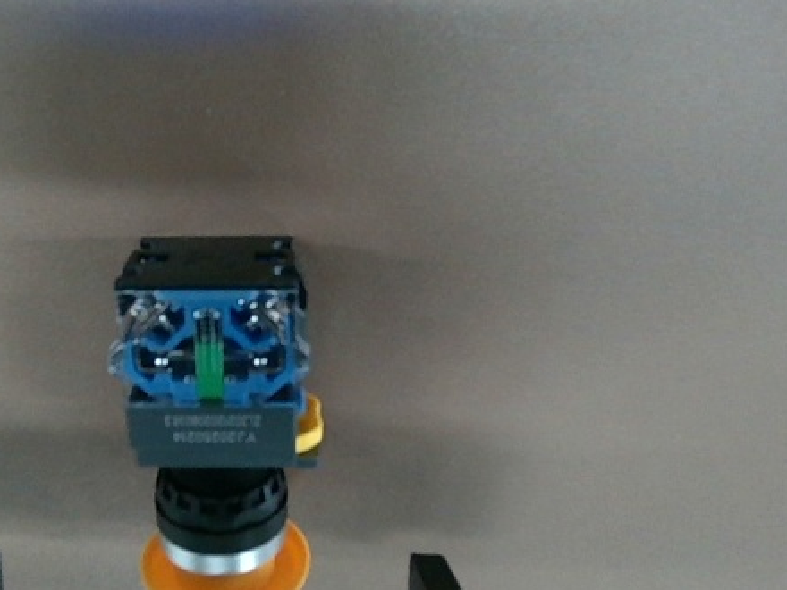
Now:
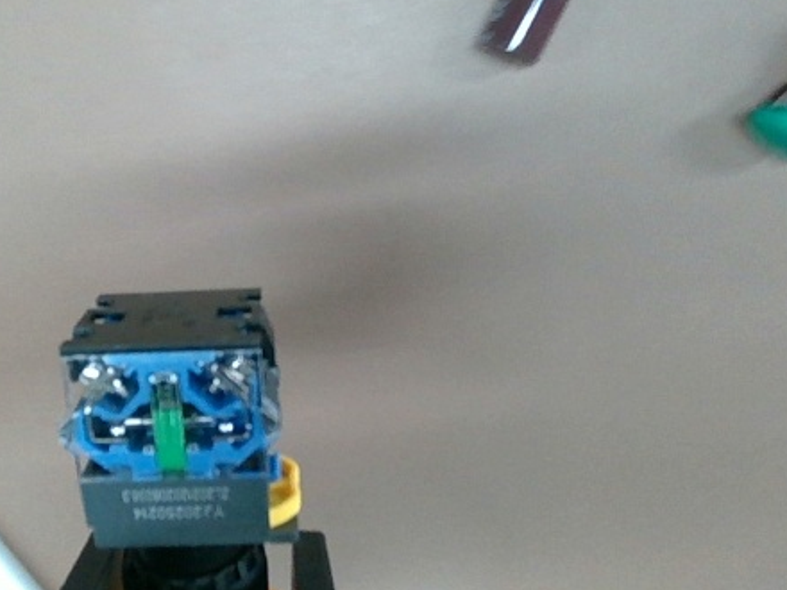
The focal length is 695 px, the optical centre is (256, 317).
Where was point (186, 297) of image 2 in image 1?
moved
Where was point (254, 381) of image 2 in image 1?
moved
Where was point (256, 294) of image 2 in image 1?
moved
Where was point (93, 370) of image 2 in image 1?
moved
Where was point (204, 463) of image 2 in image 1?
moved
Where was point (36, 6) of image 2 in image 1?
out of view
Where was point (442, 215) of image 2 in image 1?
out of view
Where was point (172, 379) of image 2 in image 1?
moved
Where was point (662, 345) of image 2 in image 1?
[706, 479]
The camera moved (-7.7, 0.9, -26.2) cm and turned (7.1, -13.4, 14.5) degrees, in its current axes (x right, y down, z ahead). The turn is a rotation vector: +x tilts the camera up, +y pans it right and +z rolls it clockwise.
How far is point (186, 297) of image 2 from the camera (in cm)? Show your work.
Match in image 1: it moved, so can't triangulate
Depth ≈ 13.4 cm
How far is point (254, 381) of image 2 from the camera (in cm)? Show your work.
Match in image 1: it moved, so can't triangulate
Depth ≈ 11.5 cm
